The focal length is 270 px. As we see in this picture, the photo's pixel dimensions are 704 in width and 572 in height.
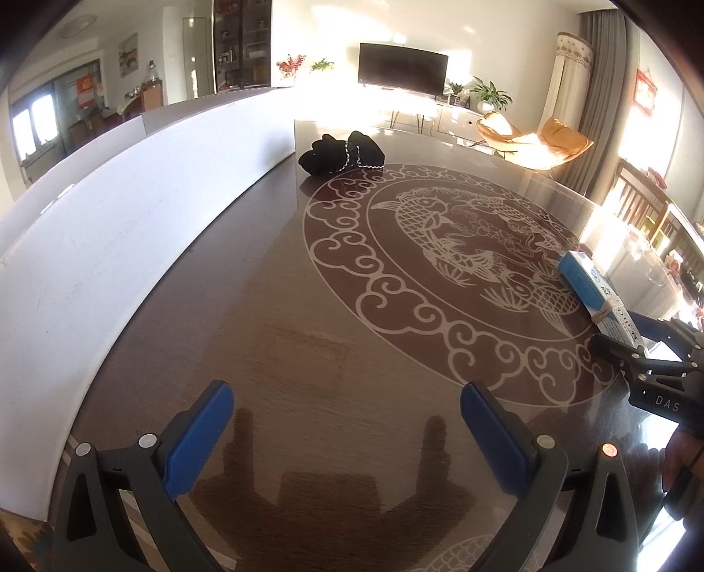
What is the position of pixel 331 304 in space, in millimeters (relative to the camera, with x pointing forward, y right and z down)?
(165, -9, 0)

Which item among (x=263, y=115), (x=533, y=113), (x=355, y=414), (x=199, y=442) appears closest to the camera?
(x=199, y=442)

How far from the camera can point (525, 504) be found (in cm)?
4.0

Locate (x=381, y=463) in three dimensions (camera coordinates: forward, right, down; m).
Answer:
(0.107, 0.016, 0.072)

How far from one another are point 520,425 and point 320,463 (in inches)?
3.31

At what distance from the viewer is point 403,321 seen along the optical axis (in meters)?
0.16

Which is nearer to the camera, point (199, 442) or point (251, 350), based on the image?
point (199, 442)

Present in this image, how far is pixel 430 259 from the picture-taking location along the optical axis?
198 millimetres

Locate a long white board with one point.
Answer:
(110,247)

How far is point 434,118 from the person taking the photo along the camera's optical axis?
210.8 cm

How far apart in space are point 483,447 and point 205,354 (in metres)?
0.14

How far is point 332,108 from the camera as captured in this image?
229.6 centimetres

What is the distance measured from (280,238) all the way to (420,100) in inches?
110.48

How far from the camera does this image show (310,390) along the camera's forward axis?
129 mm

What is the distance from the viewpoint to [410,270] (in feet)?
0.62

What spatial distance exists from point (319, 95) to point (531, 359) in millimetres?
3097

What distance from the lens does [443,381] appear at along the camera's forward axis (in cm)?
13.5

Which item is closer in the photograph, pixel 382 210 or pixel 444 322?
pixel 444 322
